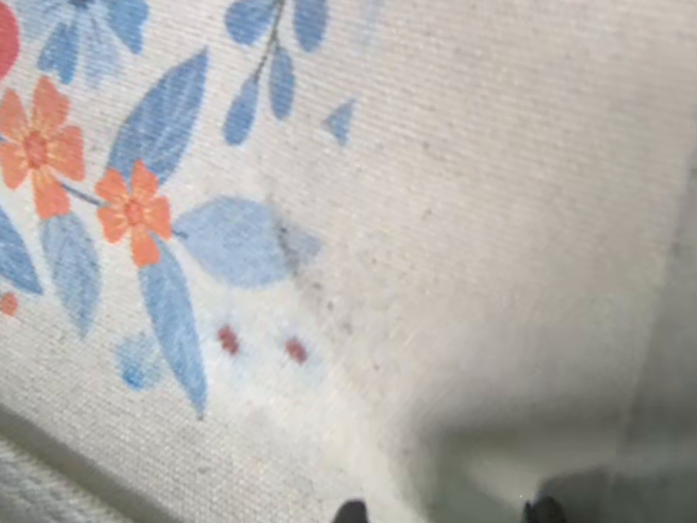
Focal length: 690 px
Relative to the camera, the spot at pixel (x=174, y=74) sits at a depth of 12 centimeters.
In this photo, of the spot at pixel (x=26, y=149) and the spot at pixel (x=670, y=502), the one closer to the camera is the spot at pixel (x=670, y=502).
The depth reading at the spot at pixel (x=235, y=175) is 11 centimeters.
